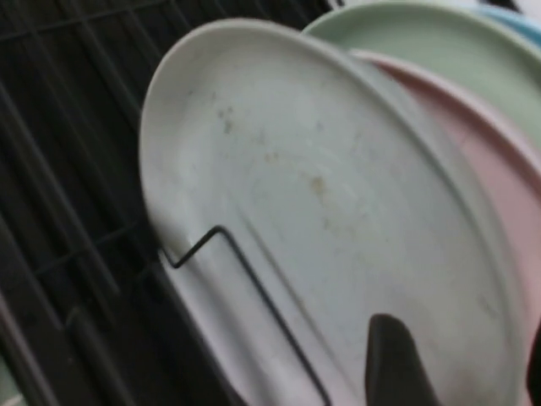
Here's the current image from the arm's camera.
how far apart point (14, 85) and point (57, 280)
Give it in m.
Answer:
About 0.114 m.
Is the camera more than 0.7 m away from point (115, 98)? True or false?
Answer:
False
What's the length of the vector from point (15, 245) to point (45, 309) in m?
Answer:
0.036 m
